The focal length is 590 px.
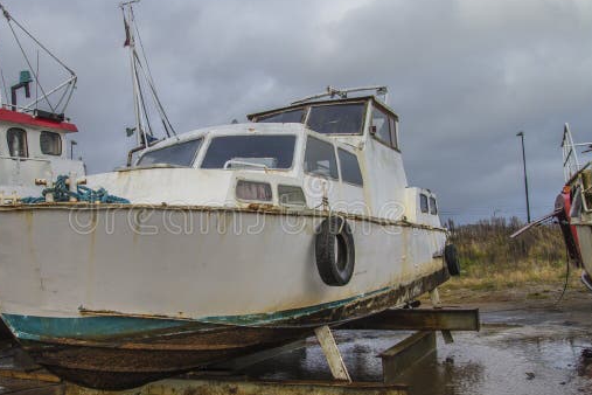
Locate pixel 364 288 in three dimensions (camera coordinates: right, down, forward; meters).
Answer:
(0.81, 1.08, 7.15)

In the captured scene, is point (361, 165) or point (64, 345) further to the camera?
point (361, 165)

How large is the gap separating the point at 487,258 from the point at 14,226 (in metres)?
21.3

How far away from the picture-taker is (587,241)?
898 cm

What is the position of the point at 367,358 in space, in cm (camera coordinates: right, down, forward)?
(115, 262, 976)

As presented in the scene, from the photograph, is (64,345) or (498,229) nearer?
(64,345)

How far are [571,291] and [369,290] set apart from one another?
1208 centimetres

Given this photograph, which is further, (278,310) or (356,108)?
(356,108)

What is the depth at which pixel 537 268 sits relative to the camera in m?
21.4

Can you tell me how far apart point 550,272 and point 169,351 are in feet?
59.4

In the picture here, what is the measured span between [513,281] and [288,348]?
41.8 ft

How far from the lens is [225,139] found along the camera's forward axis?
664 cm

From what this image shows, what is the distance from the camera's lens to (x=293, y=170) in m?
6.41

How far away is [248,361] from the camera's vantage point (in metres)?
7.65

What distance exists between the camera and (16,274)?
4.87m

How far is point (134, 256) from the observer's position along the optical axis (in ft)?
15.6

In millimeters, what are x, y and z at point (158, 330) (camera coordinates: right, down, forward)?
(-1189, 1143, 5007)

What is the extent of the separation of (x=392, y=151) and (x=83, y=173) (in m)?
6.71

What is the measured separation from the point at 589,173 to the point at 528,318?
4.78 metres

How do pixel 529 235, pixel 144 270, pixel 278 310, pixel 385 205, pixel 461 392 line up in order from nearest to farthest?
pixel 144 270 → pixel 278 310 → pixel 461 392 → pixel 385 205 → pixel 529 235

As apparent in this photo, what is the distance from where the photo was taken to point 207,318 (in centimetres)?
515

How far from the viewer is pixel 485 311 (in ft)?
50.4

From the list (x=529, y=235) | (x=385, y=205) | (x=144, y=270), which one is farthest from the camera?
(x=529, y=235)
